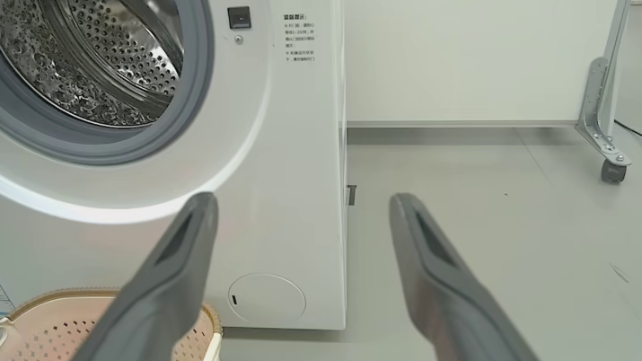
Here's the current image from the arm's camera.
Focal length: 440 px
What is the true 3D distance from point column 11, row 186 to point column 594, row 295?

Around 34.0 in

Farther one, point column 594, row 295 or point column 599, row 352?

Point column 594, row 295

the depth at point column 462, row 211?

Around 36.5 in

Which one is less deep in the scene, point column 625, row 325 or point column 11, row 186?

Point column 11, row 186

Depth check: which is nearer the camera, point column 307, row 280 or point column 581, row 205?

Point column 307, row 280

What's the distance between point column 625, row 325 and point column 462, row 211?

Around 13.7 in

